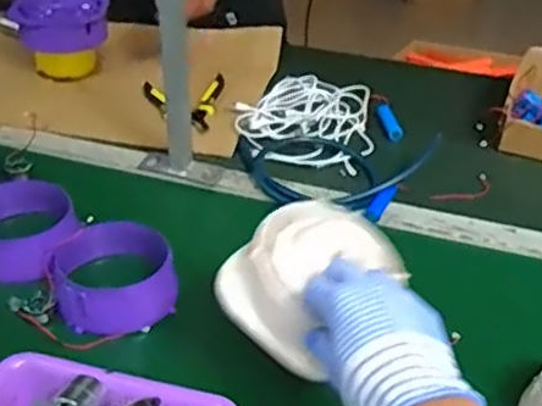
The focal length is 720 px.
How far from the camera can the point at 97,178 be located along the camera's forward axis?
2.990ft

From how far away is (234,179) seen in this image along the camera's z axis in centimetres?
90.8

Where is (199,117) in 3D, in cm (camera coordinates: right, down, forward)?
(-9.7, -11.3, 98.7)

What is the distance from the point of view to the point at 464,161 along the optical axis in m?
0.920

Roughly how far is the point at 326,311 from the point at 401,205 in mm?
403

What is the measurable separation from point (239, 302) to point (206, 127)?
1.461 feet

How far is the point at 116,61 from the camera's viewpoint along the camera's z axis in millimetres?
1120

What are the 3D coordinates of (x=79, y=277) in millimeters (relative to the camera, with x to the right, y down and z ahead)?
(-203, 80, 757)

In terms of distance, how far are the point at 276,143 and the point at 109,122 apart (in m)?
0.332

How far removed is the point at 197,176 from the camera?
907 millimetres

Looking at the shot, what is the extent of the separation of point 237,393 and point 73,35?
0.573 metres

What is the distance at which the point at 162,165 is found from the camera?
0.914m

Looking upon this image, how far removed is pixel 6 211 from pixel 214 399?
40.3 centimetres

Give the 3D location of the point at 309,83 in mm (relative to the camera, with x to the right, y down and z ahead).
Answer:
(56, -172, 1077)

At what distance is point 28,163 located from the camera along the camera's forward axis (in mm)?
892

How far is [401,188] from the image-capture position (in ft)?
2.850

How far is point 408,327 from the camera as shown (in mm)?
456

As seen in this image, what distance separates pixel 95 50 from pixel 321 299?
0.739 metres
